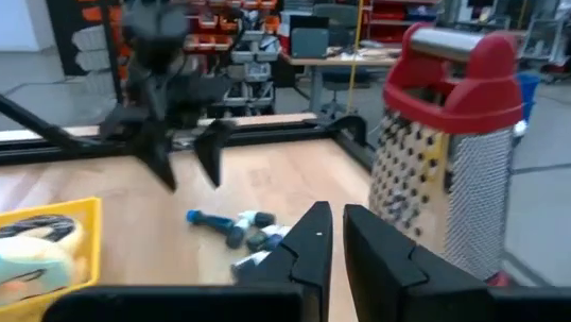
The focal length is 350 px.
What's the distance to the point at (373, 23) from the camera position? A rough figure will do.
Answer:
3.9 m.
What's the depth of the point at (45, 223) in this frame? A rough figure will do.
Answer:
0.4 m.
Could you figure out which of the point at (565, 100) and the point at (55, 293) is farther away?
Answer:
The point at (565, 100).
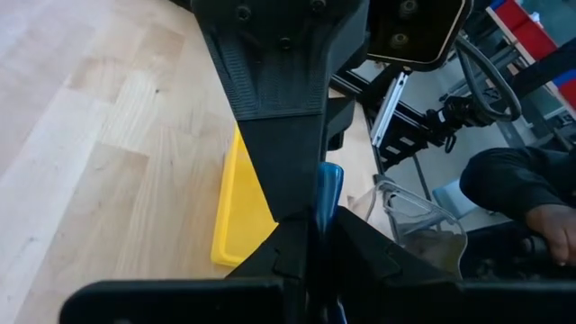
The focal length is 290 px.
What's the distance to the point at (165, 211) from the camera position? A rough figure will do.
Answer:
0.3 m.
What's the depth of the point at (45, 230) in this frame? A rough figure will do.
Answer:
0.2 m.
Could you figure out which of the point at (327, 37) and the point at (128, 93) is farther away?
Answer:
The point at (128, 93).
